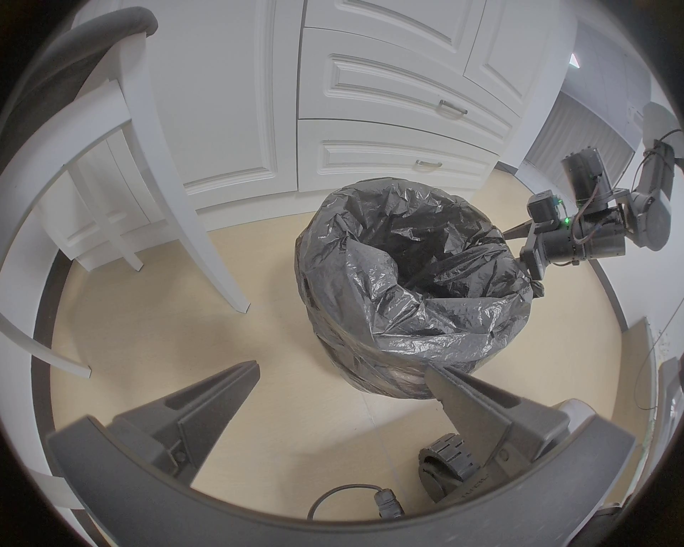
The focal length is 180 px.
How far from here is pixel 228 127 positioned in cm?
25.9

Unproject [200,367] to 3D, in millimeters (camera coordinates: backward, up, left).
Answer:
(-268, -175, 262)

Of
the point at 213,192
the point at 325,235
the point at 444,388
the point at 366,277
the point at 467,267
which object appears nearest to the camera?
the point at 444,388

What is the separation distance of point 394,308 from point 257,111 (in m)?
0.406

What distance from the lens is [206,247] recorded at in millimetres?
196

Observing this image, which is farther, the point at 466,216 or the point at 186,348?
the point at 186,348

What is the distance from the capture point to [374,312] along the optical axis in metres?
0.112

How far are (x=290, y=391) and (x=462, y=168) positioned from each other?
0.837m

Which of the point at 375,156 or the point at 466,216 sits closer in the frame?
the point at 466,216

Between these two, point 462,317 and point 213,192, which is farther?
point 213,192

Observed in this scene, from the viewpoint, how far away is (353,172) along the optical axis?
0.454 m

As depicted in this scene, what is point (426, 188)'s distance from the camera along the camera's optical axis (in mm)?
224

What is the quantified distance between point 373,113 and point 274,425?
64.1cm

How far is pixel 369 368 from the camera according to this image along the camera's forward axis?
0.128 metres

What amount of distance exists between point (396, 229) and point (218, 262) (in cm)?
24.8

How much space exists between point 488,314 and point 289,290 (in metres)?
0.349

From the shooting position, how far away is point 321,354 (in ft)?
1.051

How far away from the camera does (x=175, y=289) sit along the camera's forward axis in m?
0.341

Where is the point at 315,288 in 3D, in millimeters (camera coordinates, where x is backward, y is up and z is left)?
(-131, -10, 19)

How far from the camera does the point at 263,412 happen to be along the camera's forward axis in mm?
249

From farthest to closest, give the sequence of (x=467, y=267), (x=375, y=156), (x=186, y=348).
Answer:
(x=375, y=156), (x=186, y=348), (x=467, y=267)

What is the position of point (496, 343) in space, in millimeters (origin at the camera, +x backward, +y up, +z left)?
(-114, -55, -123)

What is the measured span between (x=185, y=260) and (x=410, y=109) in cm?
67.2
